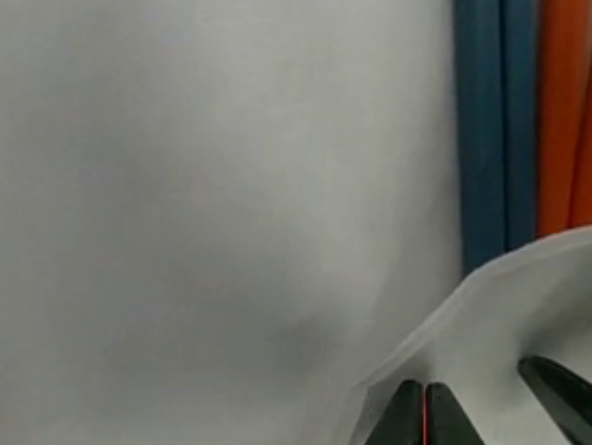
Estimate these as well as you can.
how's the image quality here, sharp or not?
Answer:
soft and a bit blurry
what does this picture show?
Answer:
a close-up of pale, thin sheet-like material with dark gripper tips at the bottom and blue and orange strips in the upper right.
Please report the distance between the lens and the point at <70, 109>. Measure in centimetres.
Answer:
11.4 centimetres.
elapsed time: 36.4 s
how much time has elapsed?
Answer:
36.4 s
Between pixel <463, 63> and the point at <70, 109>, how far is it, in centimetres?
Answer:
6.1 centimetres.
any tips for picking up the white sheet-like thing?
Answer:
pinch it gently by its raised edge so it doesn't crumple or tear.
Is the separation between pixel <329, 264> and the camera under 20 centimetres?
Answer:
Yes.
